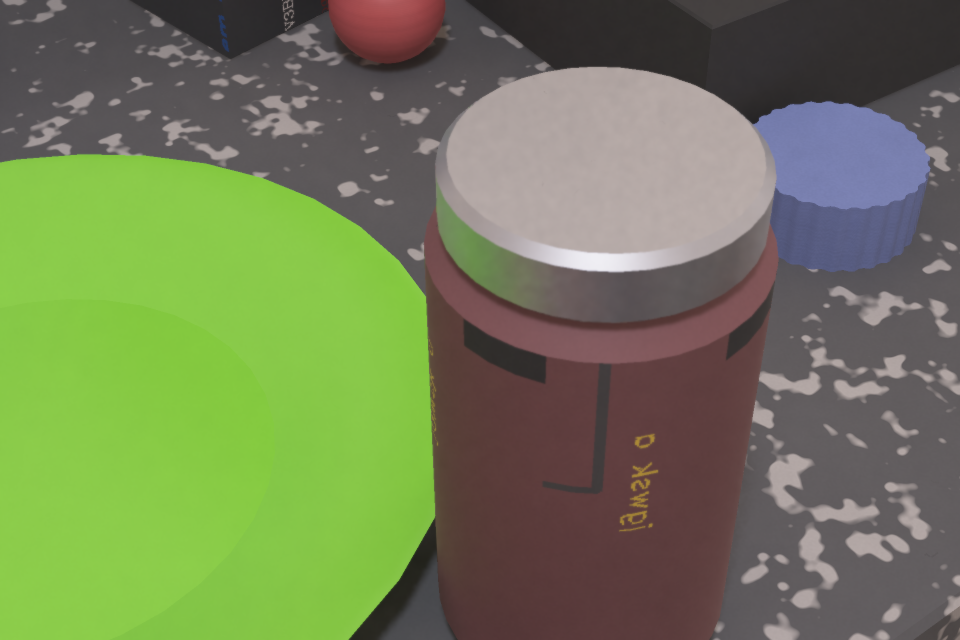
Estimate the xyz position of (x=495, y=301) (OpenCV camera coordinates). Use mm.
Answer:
(3, -3, 255)

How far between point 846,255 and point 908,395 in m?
0.052

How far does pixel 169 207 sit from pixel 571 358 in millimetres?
211

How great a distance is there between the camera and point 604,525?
27.7 cm

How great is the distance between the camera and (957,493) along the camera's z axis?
365mm

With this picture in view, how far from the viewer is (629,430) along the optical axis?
0.853ft

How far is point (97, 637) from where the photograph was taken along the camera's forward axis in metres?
0.330

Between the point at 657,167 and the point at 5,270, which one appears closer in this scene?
the point at 657,167

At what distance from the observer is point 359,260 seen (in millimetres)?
404

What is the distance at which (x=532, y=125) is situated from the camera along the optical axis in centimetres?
26.6

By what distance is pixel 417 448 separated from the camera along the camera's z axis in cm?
35.3

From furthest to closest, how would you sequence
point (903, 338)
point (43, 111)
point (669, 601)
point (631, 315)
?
point (43, 111)
point (903, 338)
point (669, 601)
point (631, 315)

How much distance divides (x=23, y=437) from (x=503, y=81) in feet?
0.688

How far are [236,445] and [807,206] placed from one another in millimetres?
171

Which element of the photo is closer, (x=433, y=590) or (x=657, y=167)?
(x=657, y=167)

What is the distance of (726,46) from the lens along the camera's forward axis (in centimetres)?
43.4

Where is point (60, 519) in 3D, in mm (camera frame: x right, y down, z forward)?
(-101, 48, 356)

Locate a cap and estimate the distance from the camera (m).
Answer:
[843, 185], 0.421 m
